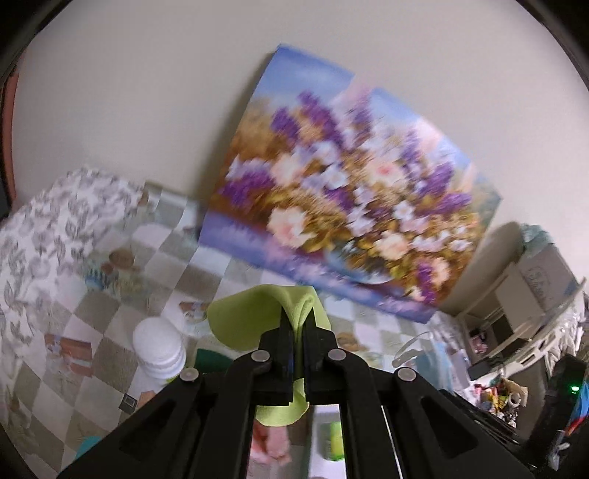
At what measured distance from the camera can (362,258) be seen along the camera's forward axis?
427 millimetres

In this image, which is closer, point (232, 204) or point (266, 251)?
point (232, 204)

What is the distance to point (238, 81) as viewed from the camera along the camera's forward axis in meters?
0.331

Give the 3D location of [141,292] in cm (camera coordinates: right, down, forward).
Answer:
(-23.6, 6.0, 29.0)

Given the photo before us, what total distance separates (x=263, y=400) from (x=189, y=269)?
34.1 centimetres

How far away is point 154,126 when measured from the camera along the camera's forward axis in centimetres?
37.5

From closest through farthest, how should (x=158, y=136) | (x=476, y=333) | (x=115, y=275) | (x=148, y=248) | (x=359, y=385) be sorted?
1. (x=359, y=385)
2. (x=115, y=275)
3. (x=148, y=248)
4. (x=158, y=136)
5. (x=476, y=333)

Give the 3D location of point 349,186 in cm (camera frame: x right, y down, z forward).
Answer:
(9.7, -11.5, 37.0)

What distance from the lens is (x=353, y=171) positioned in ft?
1.178

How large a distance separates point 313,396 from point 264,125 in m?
0.368

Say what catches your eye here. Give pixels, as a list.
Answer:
- green cloth (250, 313)

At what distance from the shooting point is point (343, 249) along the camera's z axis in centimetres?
41.8

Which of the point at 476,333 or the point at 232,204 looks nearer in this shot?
the point at 232,204

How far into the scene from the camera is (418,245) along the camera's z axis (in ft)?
1.372

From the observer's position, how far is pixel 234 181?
1.187 ft

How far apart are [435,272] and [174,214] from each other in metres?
0.591

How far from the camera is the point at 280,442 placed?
0.181m
